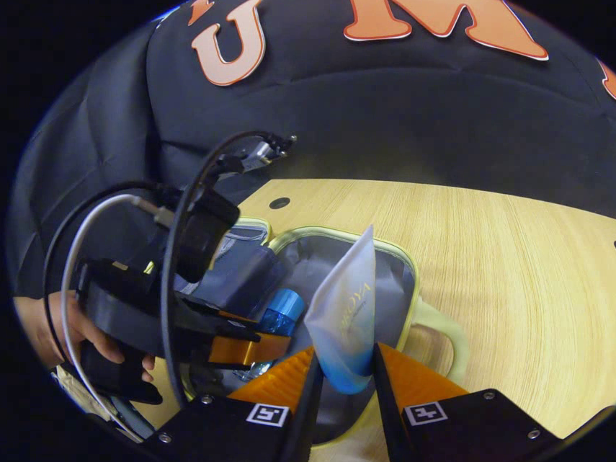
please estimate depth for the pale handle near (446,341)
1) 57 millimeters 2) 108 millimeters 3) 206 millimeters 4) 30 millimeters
3)
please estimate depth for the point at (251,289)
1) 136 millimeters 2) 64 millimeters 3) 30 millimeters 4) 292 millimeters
4)
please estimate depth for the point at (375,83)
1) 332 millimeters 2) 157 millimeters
1)
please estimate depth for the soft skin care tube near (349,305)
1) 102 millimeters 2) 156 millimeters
1)
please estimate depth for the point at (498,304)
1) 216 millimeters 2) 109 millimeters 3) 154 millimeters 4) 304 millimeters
1)
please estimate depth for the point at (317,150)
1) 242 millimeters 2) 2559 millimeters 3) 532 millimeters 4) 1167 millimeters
3)
